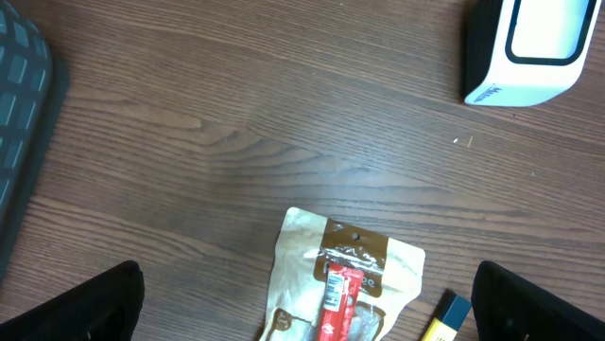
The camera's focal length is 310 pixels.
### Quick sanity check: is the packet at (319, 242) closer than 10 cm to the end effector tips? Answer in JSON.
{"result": false}

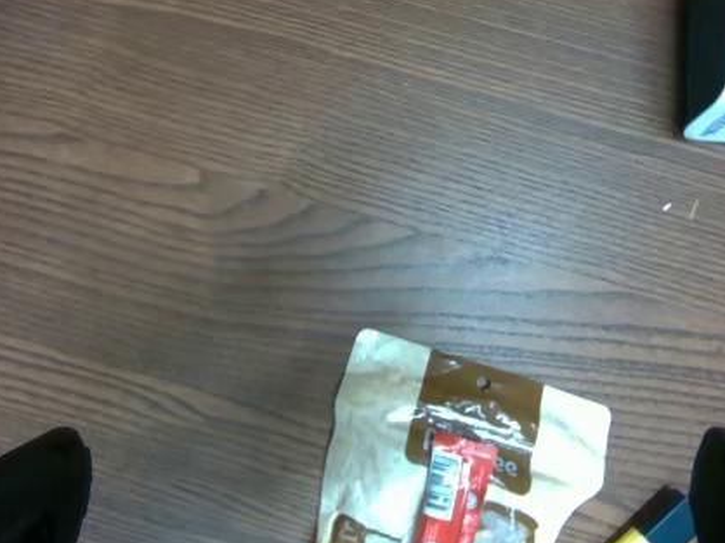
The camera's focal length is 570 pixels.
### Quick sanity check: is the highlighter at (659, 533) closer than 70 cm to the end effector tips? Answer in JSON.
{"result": true}

